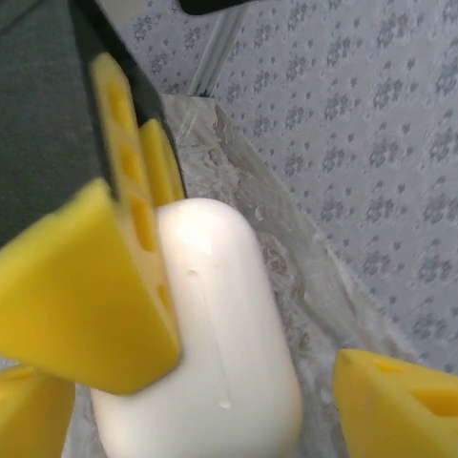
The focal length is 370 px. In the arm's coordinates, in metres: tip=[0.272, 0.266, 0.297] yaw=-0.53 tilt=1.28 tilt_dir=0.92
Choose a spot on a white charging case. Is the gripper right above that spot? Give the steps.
White charging case: pixel (230, 401)
Where the gripper would land: (203, 370)
Gap right in the image ≈ -0.001 m
Gap up in the image ≈ -0.014 m
Image right, in the arm's axes = (cos(yaw), sin(yaw)) = (cos(-0.53), sin(-0.53)) = (0.863, -0.506)
Image up, in the arm's axes = (-sin(yaw), cos(yaw)) = (0.506, 0.863)
Move = gap right × image right + gap up × image up = -0.001 × (0.863, -0.506) + (-0.014) × (0.506, 0.863) = (-0.008, -0.012) m
Goal = tip + move = (0.272, 0.266) + (-0.008, -0.012) = (0.264, 0.254) m
Length of the move = √((-0.008)² + (-0.012)²) = 0.014 m
Lined up (within 0.02 m)? 0.014 < 0.02, so yes
